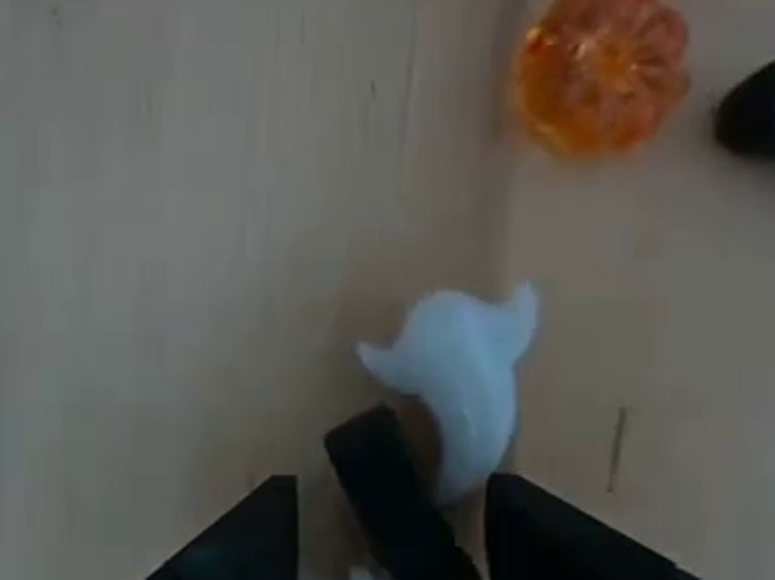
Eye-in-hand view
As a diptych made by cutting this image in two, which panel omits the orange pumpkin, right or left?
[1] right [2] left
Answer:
2
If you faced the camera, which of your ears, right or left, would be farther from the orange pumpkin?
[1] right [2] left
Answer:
1
